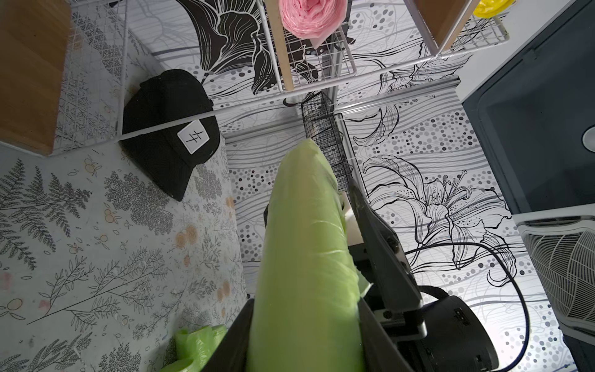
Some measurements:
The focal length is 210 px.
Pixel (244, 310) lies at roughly 8.4cm from the camera.
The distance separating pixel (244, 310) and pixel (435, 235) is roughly 81.2cm.
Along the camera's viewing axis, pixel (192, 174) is 48.8cm out.
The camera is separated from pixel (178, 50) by 45.4cm.
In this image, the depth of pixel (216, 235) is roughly 55.5cm.
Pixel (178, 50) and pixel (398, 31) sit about 54.6cm from each other.
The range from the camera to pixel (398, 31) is 55.3cm.
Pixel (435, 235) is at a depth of 72.4cm.
